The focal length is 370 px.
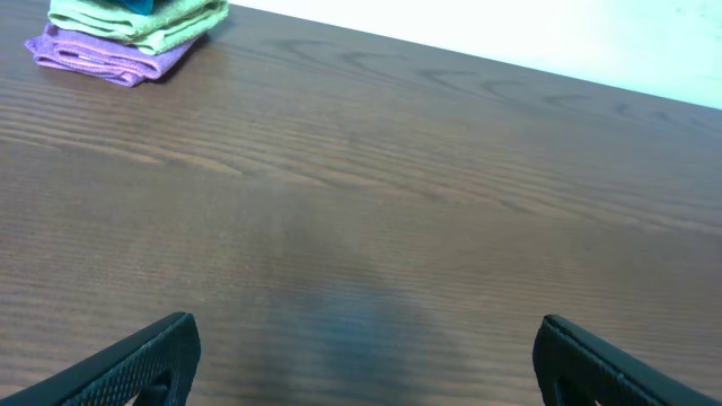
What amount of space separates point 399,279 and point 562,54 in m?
0.562

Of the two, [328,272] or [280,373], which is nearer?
[280,373]

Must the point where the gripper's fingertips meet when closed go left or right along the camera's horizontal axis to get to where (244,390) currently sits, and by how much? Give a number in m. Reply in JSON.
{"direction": "left", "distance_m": 0.064}

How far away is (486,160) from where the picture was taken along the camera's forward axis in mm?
399

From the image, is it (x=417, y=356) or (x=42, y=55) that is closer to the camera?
(x=417, y=356)

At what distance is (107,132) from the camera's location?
306 mm

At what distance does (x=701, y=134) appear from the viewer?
58.6 cm

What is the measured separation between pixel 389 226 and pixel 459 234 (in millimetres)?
63

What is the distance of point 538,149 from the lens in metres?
0.441

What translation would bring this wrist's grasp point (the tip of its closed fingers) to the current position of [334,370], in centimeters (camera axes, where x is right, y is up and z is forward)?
(-1.6, -6.5, 12.1)

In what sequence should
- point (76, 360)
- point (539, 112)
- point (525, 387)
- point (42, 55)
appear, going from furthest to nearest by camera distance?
point (539, 112) > point (42, 55) > point (525, 387) > point (76, 360)

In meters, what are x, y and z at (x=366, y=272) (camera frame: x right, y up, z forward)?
(0.002, -0.050, 0.268)

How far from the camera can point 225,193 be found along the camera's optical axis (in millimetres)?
289

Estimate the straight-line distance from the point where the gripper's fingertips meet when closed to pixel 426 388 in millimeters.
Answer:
153

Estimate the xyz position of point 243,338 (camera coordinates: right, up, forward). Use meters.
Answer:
(-0.072, -0.081, 0.217)

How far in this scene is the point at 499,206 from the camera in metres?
0.352

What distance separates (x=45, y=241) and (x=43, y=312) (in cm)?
5.1

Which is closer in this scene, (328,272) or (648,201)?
(328,272)

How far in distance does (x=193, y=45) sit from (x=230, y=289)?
0.331m

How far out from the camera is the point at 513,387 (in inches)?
9.18

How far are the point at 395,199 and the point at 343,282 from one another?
0.331 ft

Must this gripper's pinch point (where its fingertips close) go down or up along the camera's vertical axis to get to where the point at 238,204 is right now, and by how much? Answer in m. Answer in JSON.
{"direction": "up", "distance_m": 0.033}

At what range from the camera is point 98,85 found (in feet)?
1.128

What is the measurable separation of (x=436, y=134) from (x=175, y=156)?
0.265 meters

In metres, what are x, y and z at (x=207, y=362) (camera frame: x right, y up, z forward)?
(-0.088, -0.089, 0.204)

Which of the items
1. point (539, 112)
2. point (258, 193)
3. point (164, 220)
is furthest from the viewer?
point (539, 112)

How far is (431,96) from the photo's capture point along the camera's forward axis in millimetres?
473
